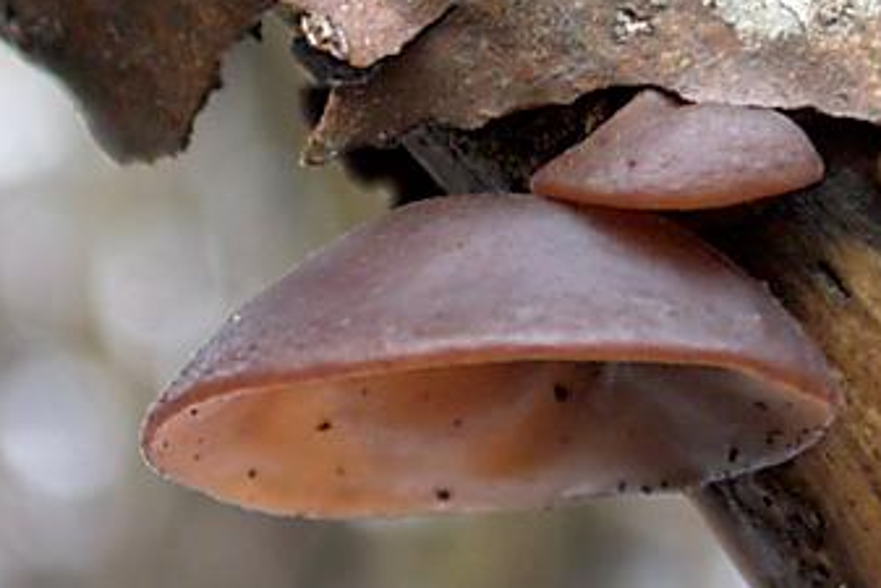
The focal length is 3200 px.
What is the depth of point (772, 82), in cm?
18.1
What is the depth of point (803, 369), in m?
0.173
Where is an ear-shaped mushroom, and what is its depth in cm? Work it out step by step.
Pixel: (492, 369)
Edge pixels: (147, 416), (811, 343)
Size in the image = sqrt((811 - 147)**2 + (416 - 343)**2) = 668 px
Physical size ~ 3.8 cm
Distance = focal length * physical size / size in the image = 3200 * 3.8 / 668 = 18.2 cm
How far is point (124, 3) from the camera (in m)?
0.206
